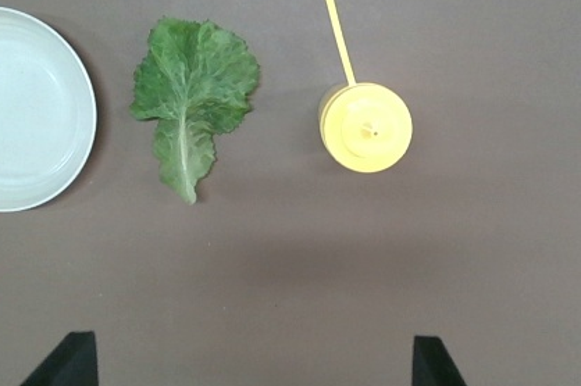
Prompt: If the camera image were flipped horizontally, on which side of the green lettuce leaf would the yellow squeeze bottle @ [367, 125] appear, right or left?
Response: left

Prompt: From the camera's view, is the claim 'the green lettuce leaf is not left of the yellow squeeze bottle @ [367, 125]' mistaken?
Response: yes

